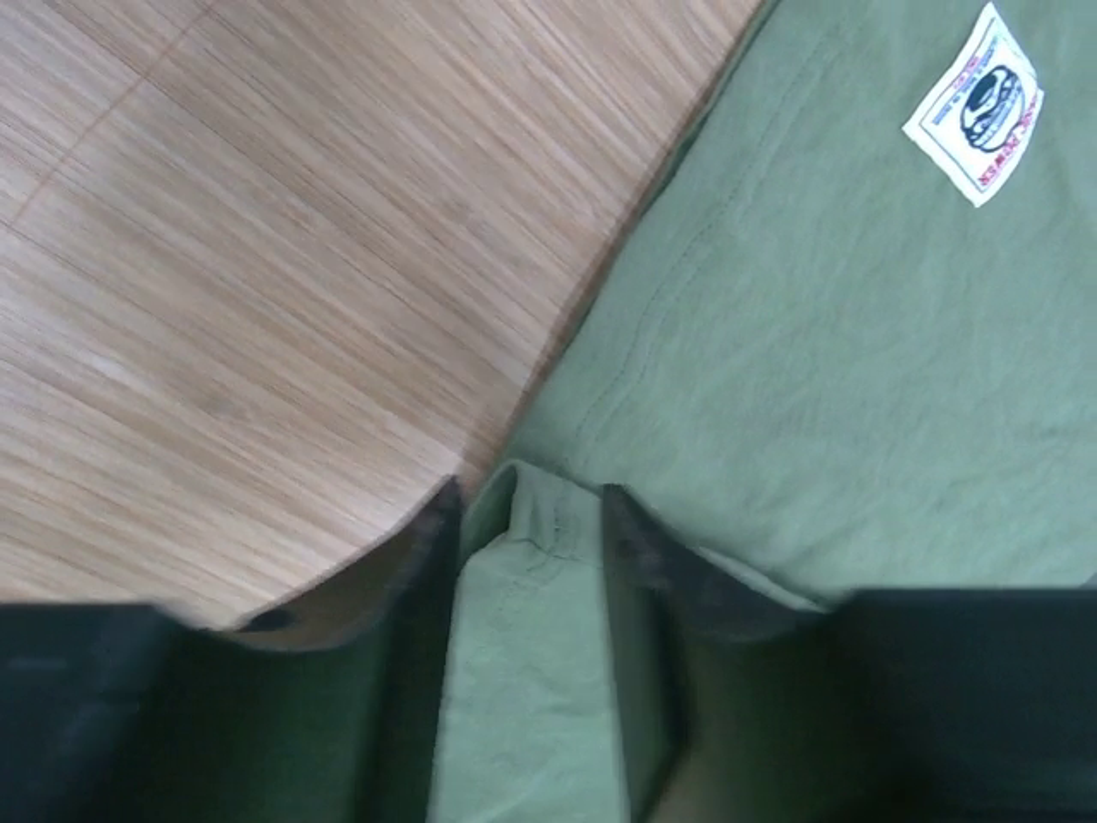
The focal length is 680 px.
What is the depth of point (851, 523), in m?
0.229
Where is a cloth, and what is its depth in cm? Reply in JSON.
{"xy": [828, 360], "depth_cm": 20.5}
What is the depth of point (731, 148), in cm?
17.4
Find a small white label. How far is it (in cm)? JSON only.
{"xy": [972, 124], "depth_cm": 19.7}
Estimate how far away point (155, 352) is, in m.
0.143
